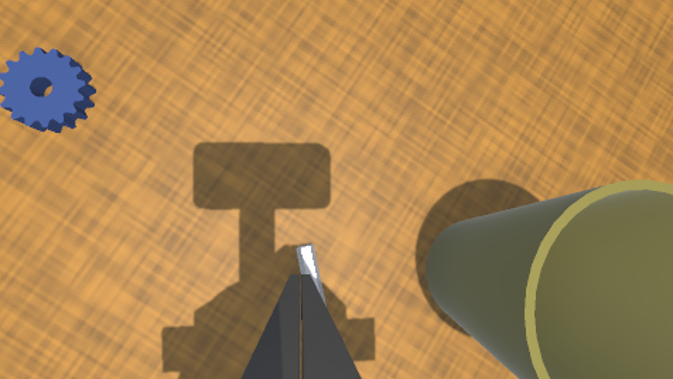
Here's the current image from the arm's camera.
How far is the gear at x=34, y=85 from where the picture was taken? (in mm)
Its depth is about 158 mm.
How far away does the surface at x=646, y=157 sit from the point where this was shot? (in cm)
Looks like 22.2 cm.
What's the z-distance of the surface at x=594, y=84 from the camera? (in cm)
22.0 cm.
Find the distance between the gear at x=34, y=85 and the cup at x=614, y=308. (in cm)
They're about 27.1 cm apart.
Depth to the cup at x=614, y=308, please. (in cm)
It's 15.2 cm away.
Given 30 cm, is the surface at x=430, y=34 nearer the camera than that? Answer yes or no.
yes
